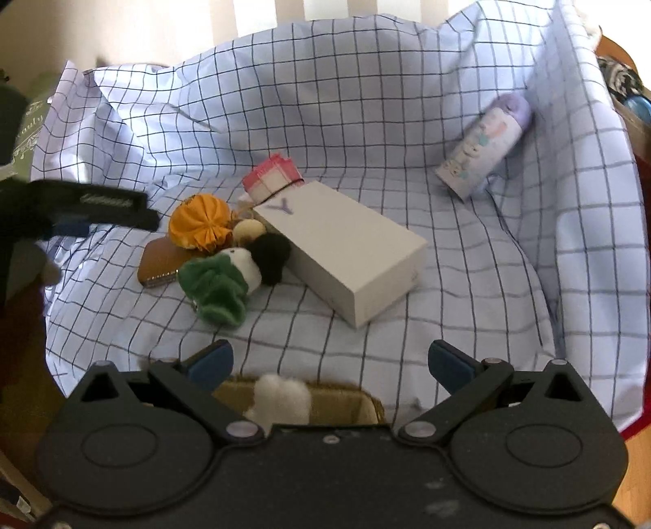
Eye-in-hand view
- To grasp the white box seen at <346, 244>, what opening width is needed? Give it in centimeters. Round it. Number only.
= 10
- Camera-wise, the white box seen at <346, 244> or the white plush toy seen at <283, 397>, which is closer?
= white plush toy
